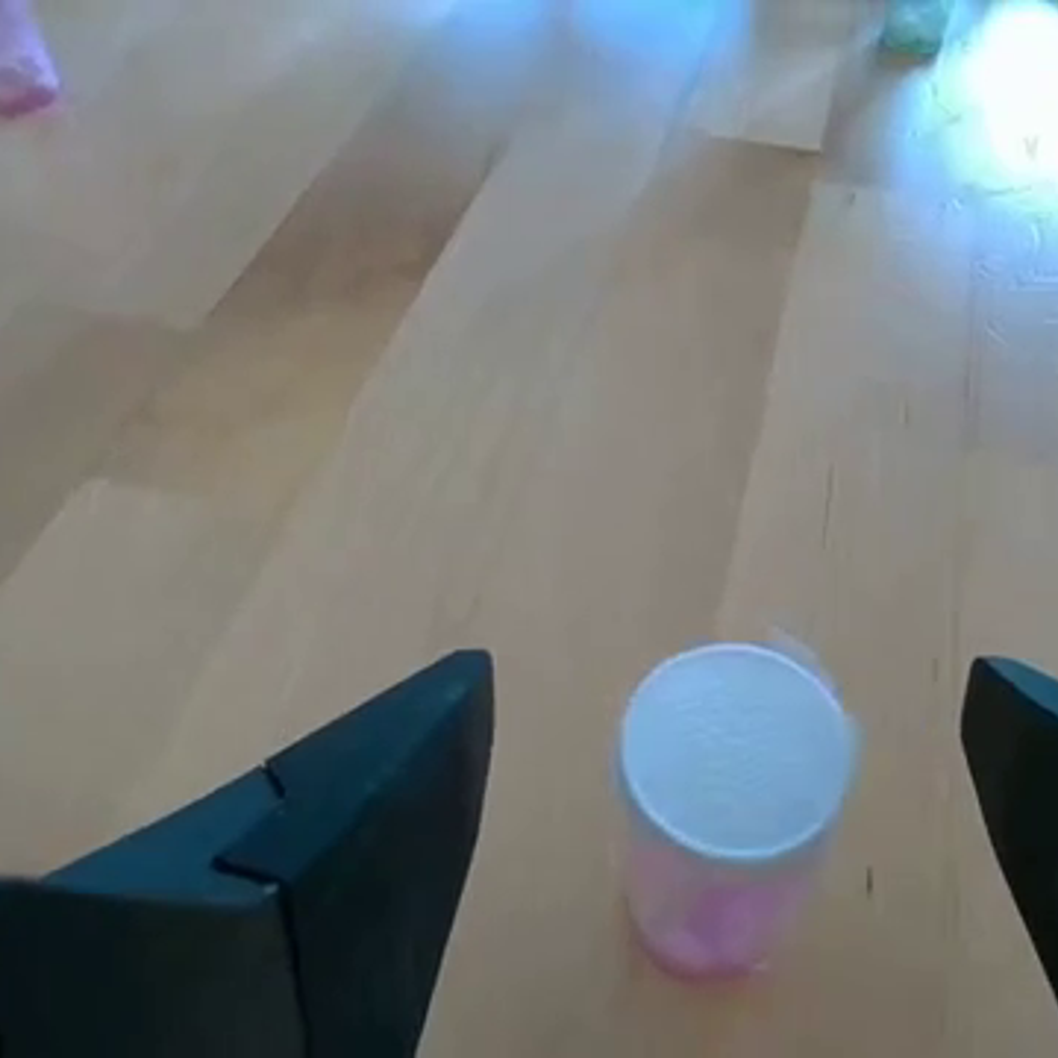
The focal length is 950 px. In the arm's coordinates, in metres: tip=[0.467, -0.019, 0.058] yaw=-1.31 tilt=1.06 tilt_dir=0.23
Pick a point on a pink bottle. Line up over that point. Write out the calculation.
Pink bottle: at (724, 800)
Going straight down, the gripper lands at: (733, 704)
Error right in the picture ~ -0.001 m
Error up in the picture ~ -0.012 m
Picture right, in the arm's axes = (cos(yaw), sin(yaw)) = (cos(-1.31), sin(-1.31)) = (0.258, -0.966)
Picture up, in the arm's axes = (-sin(yaw), cos(yaw)) = (0.966, 0.258)
Move = error right * picture right + error up * picture up = -0.001 * (0.258, -0.966) + (-0.012) * (0.966, 0.258) = (-0.012, -0.002) m
New position = tip + move = (0.467, -0.019) + (-0.012, -0.002) = (0.455, -0.021) m
Length of the move = sqrt((-0.012)**2 + (-0.002)**2) = 0.012 m
Lined up before the move (within 0.02 m)? 0.012 < 0.02, so yes
